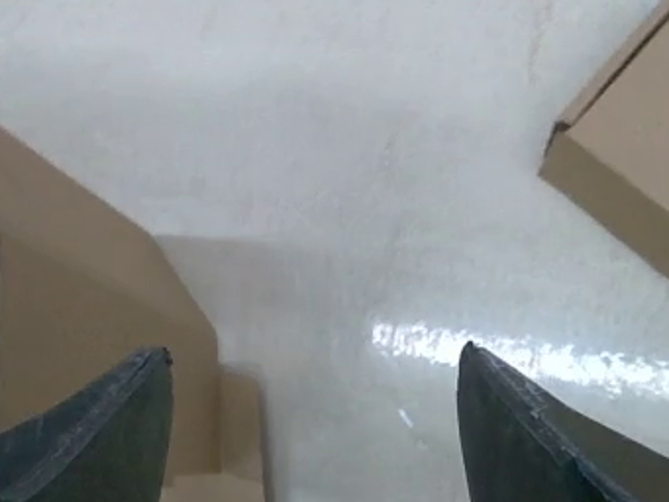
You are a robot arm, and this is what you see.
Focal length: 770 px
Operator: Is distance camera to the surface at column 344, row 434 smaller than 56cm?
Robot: yes
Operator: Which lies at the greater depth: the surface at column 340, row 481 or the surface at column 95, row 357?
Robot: surface at column 340, row 481
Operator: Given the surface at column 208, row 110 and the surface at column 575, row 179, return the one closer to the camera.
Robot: surface at column 575, row 179
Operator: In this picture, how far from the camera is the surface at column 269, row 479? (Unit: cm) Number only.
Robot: 34.2
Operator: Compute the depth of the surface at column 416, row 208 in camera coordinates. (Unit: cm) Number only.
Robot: 35.5
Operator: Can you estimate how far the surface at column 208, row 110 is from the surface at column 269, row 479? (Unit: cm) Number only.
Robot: 17.7
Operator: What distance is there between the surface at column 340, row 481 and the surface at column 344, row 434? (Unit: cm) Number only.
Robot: 2.0
